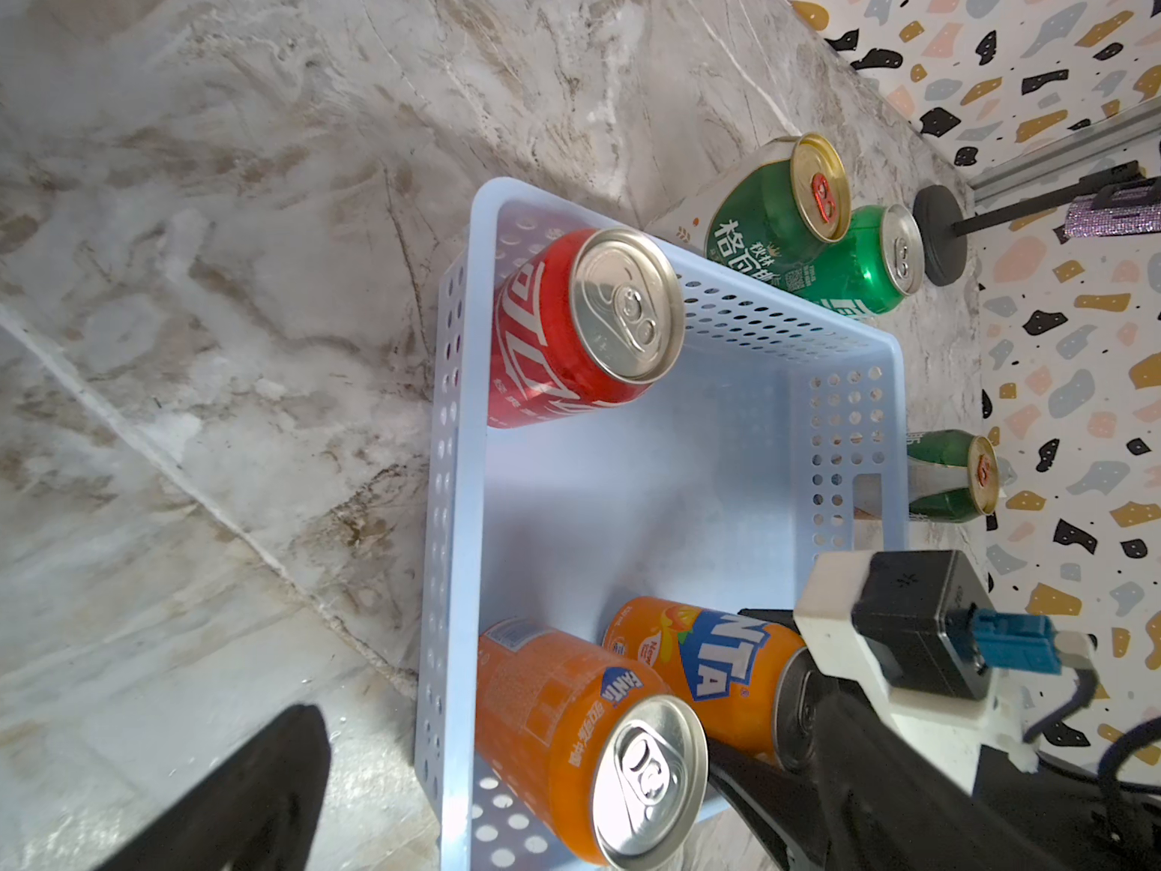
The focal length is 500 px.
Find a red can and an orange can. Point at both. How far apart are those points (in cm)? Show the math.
Red can: pixel (590, 306), depth: about 17.6 cm
Orange can: pixel (585, 734), depth: about 17.2 cm
Difference in the image plane: about 13.8 cm
Depth difference = 17.6 - 17.2 = 0.4 cm
Straight-line distance = sqrt(difference in the image plane^2 + depth difference^2) = sqrt(13.8^2 + 0.4^2) = 13.8 cm
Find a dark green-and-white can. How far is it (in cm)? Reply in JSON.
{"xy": [950, 456], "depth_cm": 35.7}
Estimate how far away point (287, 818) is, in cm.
8.2
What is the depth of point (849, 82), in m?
0.52
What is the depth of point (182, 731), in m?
0.20
